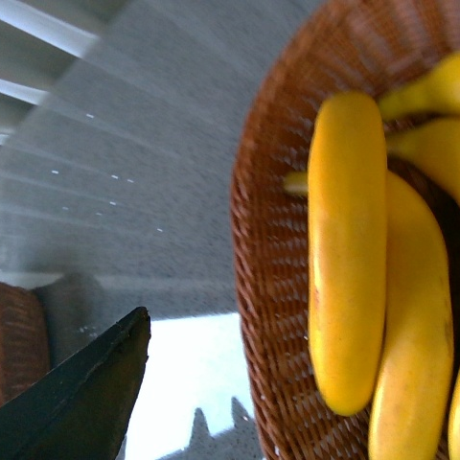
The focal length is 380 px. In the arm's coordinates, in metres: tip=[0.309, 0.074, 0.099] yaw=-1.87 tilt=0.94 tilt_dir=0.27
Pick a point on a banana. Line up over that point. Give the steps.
Banana: pixel (348, 163)
Where the gripper would land: (412, 322)
Error right in the picture ≈ -0.012 m
Error up in the picture ≈ 0.066 m
Picture right, in the arm's axes = (cos(yaw), sin(yaw)) = (cos(-1.87), sin(-1.87)) = (-0.295, -0.956)
Picture up, in the arm's axes = (-sin(yaw), cos(yaw)) = (0.956, -0.295)
Move = error right * picture right + error up * picture up = -0.012 * (-0.295, -0.956) + 0.066 * (0.956, -0.295) = (0.067, -0.008) m
Target = tip + move = (0.309, 0.074) + (0.067, -0.008) = (0.376, 0.066) m
Distance to move = sqrt(0.067^2 + (-0.008)^2) = 0.067 m
Lined up already (within 0.02 m)? 0.067 >= 0.02, so no
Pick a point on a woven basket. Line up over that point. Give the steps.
Woven basket: pixel (367, 45)
Where the gripper would land: (412, 322)
Error right in the picture ≈ -0.022 m
Error up in the picture ≈ 0.165 m
Picture right, in the arm's axes = (cos(yaw), sin(yaw)) = (cos(-1.87), sin(-1.87)) = (-0.295, -0.956)
Picture up, in the arm's axes = (-sin(yaw), cos(yaw)) = (0.956, -0.295)
Move = error right * picture right + error up * picture up = -0.022 * (-0.295, -0.956) + 0.165 * (0.956, -0.295) = (0.164, -0.028) m
Target = tip + move = (0.309, 0.074) + (0.164, -0.028) = (0.473, 0.046) m
Distance to move = sqrt(0.164^2 + (-0.028)^2) = 0.166 m
Lined up already (within 0.02 m)? 0.166 >= 0.02, so no
